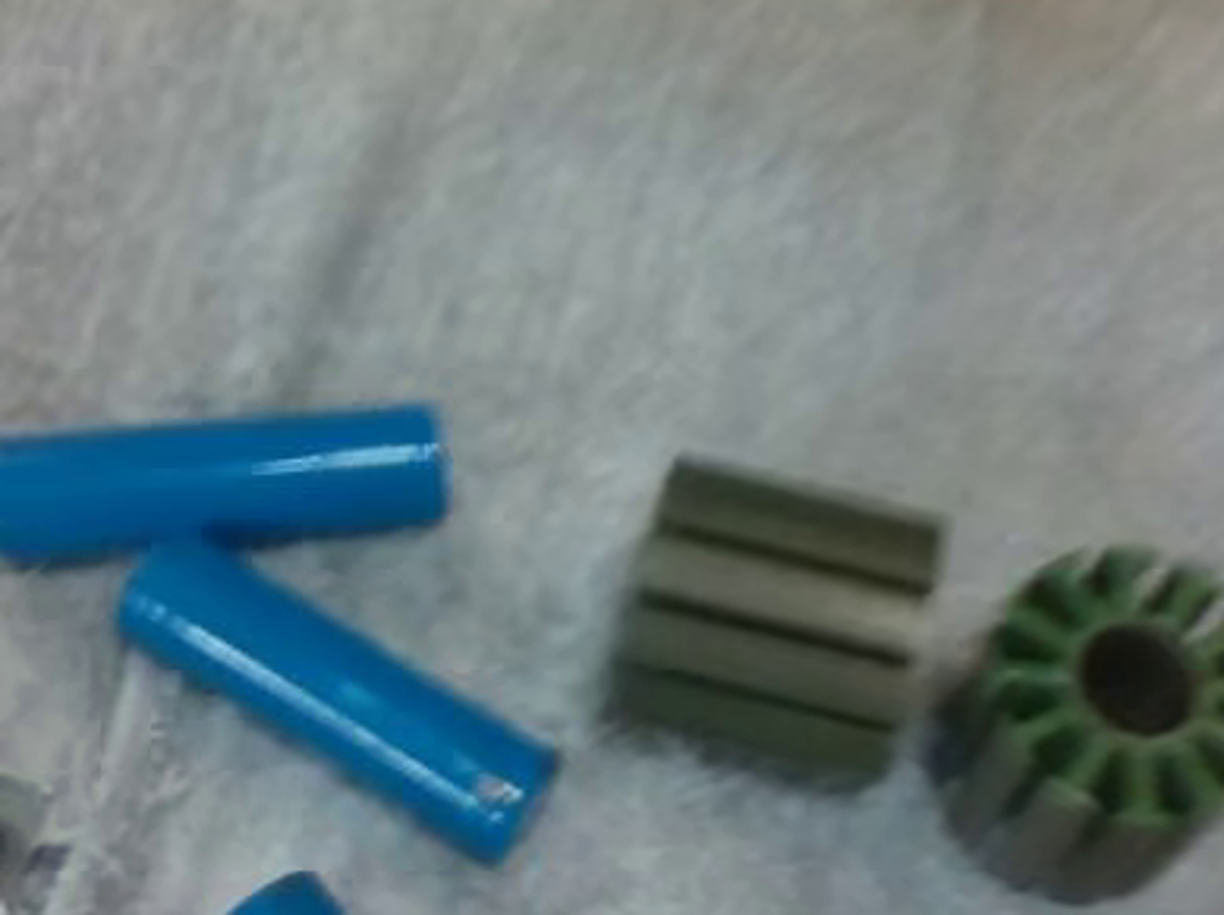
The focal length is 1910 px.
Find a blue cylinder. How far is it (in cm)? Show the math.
Location: (70, 495)
Endpoints: (208, 422), (218, 538)
Apparent span = sqrt((218 - 208)^2 + (538 - 422)^2) = 116 px
True span ≈ 1.7 cm
Distance from the camera = focal length * true span / apparent span = 1910 * 1.7 / 116 = 28.0 cm
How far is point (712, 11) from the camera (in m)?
0.344
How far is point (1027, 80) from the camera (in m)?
0.346
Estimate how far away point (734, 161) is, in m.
0.331
